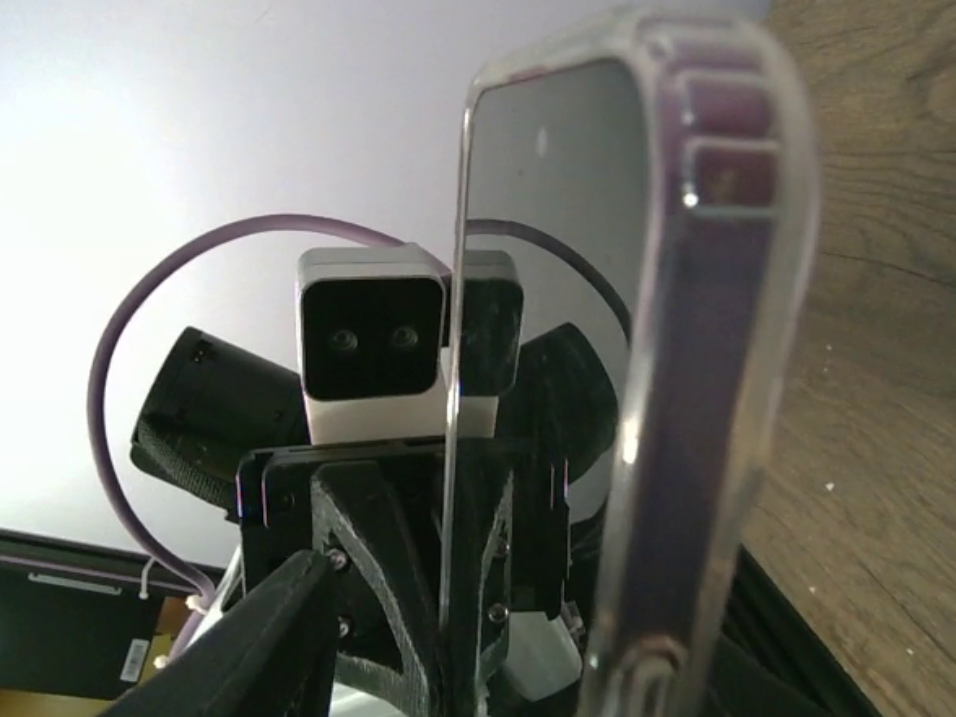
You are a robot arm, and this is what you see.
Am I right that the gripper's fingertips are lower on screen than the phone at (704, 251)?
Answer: yes
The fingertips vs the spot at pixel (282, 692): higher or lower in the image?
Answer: higher
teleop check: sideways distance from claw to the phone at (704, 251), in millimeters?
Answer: 18 mm to the right
